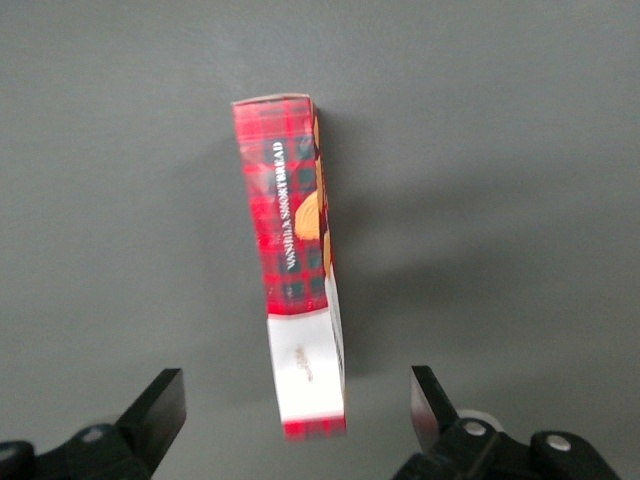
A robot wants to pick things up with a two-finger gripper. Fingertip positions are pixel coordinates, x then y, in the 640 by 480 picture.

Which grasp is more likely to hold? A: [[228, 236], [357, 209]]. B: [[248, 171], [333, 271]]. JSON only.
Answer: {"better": "A", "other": "too_narrow"}

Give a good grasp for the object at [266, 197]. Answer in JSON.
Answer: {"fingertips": [[253, 273], [342, 263]]}

